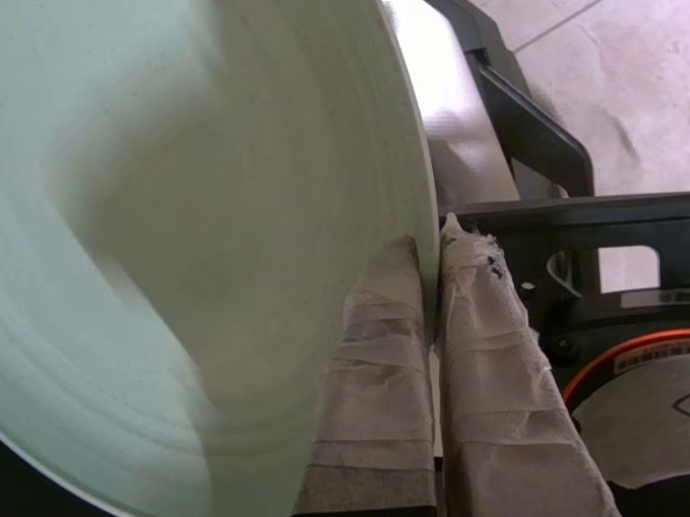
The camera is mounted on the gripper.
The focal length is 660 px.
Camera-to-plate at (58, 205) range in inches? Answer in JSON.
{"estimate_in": 8.3}
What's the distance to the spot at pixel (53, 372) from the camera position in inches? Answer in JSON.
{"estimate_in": 8.6}
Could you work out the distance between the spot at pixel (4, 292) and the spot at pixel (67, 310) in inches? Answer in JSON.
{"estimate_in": 0.8}
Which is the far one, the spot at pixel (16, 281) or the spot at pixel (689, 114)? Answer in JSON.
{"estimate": "spot at pixel (689, 114)"}
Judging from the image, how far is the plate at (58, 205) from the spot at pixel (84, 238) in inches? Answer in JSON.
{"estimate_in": 0.5}
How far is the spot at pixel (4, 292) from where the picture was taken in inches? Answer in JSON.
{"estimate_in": 8.5}
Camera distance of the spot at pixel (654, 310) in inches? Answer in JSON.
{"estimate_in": 8.3}
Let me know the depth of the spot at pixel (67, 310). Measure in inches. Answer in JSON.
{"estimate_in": 8.6}
